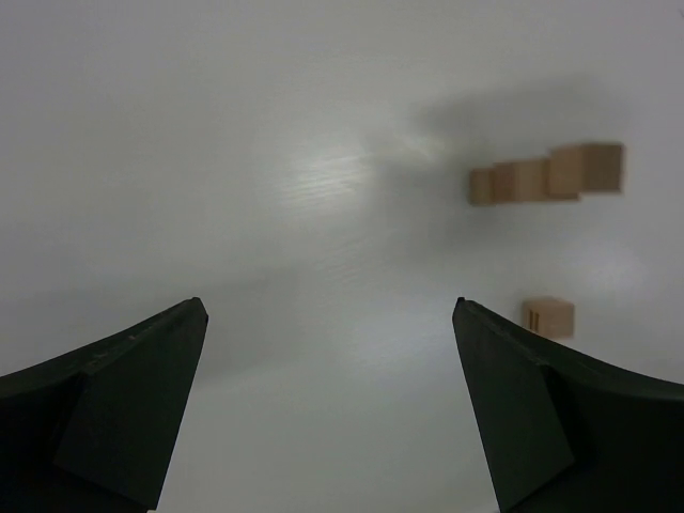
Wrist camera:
Between the surface at (75, 492) and the surface at (436, 94), the object deeper in the scene is the surface at (436, 94).
Between the surface at (464, 414) and the surface at (267, 310), the one that comes first in depth is the surface at (267, 310).
The camera's distance to the surface at (638, 84) comes out to 15.2 inches.
Relative to the camera, the surface at (195, 17) sits at a depth of 11.2 inches.
The surface at (75, 492) and the surface at (119, 16) sit about 11.6 inches from each other.
The surface at (119, 16) appears at a camera distance of 10.7 inches.
Between the surface at (464, 414) and the surface at (267, 310), the distance is 8.1 inches.
